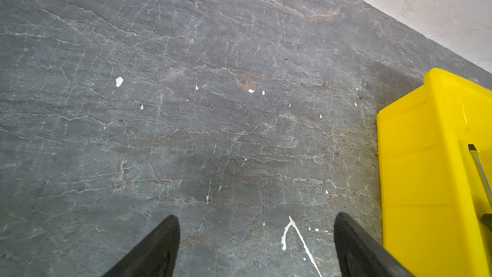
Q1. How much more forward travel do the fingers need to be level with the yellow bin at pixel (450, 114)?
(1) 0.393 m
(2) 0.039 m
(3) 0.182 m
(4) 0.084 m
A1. 4

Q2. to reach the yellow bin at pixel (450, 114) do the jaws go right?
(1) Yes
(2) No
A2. 1

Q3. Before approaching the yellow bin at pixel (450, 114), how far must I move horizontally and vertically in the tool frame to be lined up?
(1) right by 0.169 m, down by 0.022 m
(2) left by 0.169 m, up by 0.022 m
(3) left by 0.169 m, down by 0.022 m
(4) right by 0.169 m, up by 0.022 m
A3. 4

